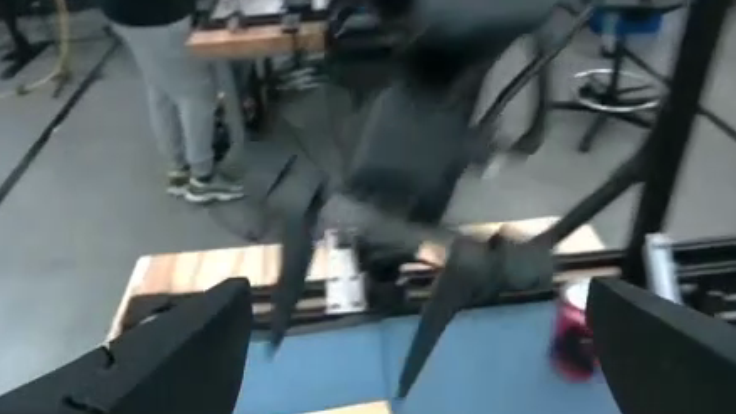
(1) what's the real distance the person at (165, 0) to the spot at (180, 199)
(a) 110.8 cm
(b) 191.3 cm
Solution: (a)
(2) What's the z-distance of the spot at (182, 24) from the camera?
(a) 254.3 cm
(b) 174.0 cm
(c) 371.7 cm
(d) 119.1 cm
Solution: (b)
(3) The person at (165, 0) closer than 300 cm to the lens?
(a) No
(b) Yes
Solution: (b)
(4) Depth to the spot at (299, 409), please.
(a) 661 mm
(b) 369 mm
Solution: (a)
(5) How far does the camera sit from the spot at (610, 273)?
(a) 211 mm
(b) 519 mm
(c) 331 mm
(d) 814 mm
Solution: (d)
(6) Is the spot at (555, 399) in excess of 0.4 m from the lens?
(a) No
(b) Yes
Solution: (b)
